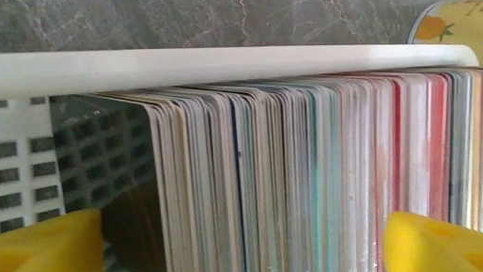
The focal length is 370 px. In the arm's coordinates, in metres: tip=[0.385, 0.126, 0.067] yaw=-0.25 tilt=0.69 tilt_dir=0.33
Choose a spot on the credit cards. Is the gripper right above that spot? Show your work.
Credit cards: at (319, 188)
Going straight down, the gripper lands at: (248, 229)
Offset right in the picture: about 0.016 m
Offset up in the picture: about 0.009 m
Picture right, in the arm's axes = (cos(yaw), sin(yaw)) = (cos(-0.25), sin(-0.25)) = (0.969, -0.247)
Picture up, in the arm's axes = (-sin(yaw), cos(yaw)) = (0.247, 0.969)
Move = offset right * picture right + offset up * picture up = 0.016 * (0.969, -0.247) + 0.009 * (0.247, 0.969) = (0.018, 0.005) m
Target = tip + move = (0.385, 0.126) + (0.018, 0.005) = (0.403, 0.131) m
Length of the move = sqrt(0.018^2 + 0.005^2) = 0.019 m
Lined up (within 0.02 m)? 0.019 < 0.02, so yes
